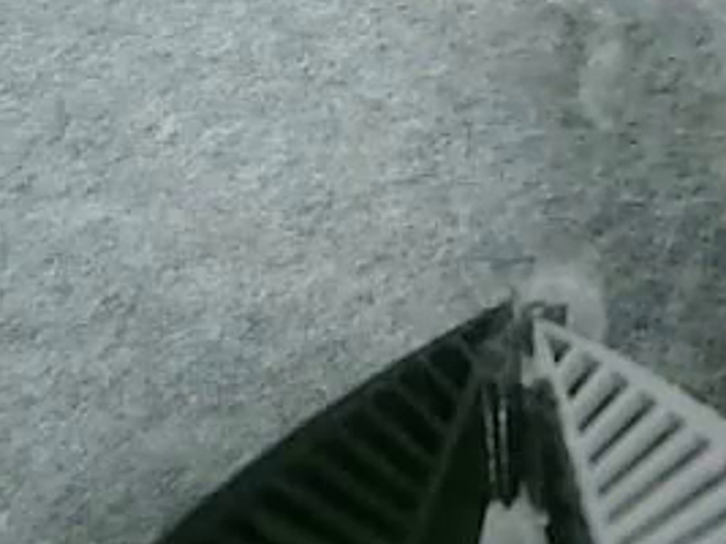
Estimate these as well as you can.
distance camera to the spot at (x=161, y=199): 30.4 cm
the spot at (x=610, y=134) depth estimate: 26.8 cm
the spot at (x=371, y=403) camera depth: 11.4 cm
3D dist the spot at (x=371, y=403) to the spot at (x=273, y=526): 1.8 cm
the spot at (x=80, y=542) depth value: 24.8 cm
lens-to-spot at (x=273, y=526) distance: 10.0 cm
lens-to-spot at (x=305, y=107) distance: 30.9 cm
